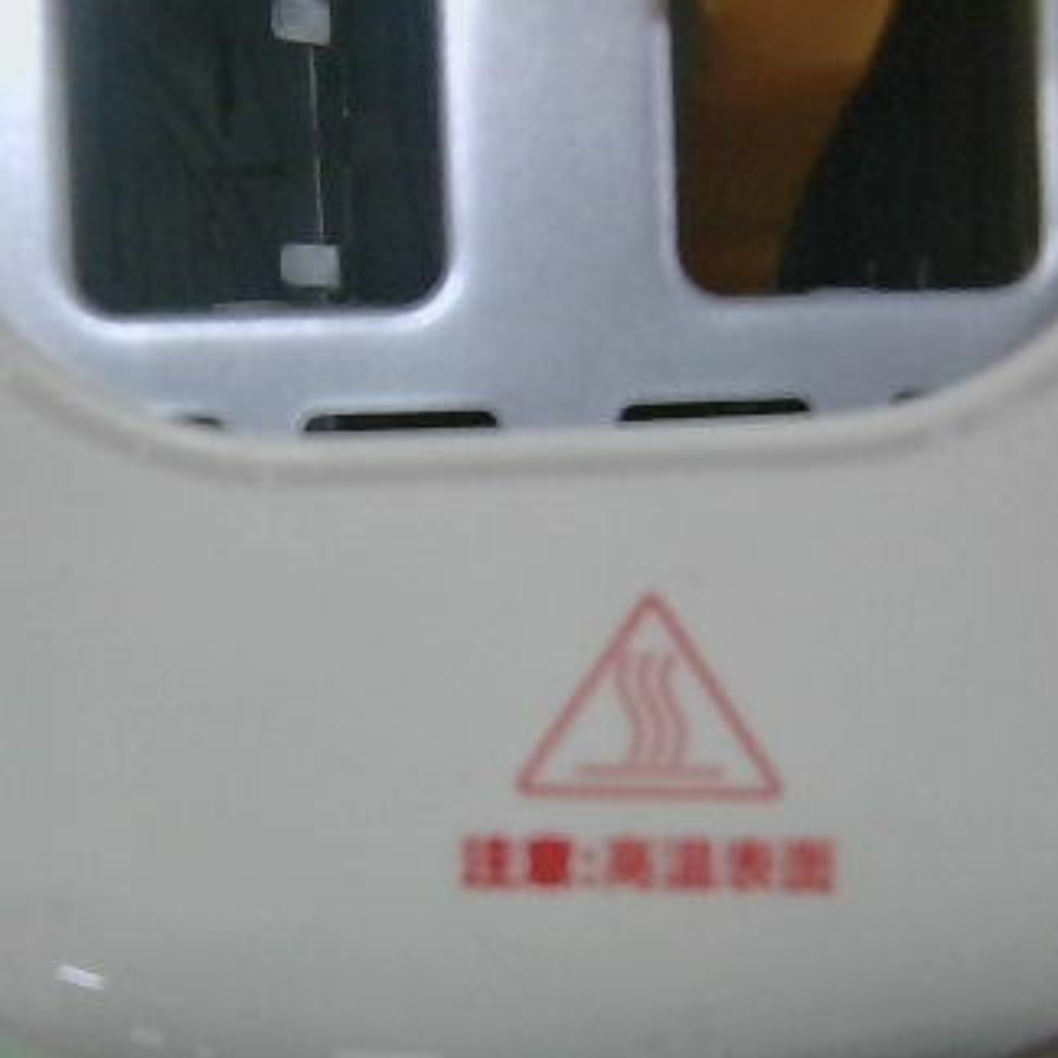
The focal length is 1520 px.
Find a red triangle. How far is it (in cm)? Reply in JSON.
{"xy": [648, 729], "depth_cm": 10.3}
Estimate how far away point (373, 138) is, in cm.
12.0
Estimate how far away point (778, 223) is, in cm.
12.0
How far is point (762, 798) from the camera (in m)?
0.10
